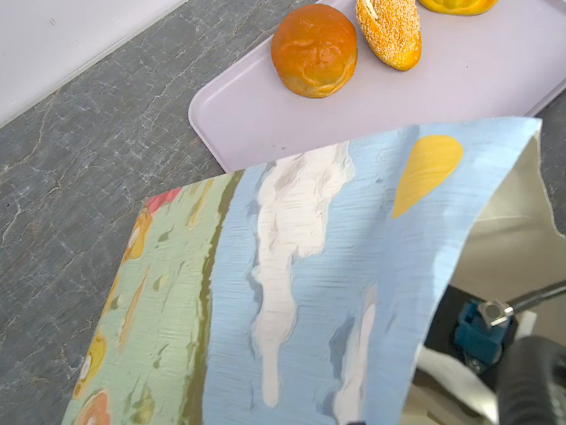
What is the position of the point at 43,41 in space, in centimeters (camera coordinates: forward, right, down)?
(53.9, -27.9, -19.1)

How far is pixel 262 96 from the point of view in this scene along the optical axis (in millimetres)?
438

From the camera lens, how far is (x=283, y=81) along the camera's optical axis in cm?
43.0

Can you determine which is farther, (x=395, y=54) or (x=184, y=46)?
(x=184, y=46)

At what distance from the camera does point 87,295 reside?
0.413m

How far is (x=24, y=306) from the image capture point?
0.432 meters

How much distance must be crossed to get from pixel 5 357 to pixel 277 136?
1.063ft

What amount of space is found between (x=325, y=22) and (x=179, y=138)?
0.649 feet

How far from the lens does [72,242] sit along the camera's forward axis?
1.459 feet

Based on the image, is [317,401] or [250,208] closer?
[317,401]

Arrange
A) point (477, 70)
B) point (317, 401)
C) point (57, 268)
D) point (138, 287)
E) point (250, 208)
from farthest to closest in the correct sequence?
point (57, 268) → point (477, 70) → point (138, 287) → point (250, 208) → point (317, 401)

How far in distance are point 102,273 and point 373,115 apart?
309 mm

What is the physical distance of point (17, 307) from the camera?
1.422 feet

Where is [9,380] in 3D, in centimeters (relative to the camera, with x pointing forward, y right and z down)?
(40.4, -24.4, 14.6)

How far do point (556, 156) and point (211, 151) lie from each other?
1.116 feet

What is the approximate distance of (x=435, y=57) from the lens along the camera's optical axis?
38.8 centimetres

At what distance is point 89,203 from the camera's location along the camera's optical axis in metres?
0.459

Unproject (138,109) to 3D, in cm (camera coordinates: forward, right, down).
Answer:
(49.3, -16.0, -11.1)

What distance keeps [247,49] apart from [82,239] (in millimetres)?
267

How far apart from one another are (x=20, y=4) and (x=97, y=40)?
2.99 inches

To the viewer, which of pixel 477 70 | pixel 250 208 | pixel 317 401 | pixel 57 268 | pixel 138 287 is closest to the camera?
pixel 317 401

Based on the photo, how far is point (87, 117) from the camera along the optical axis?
513 mm

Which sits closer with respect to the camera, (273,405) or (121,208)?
(273,405)
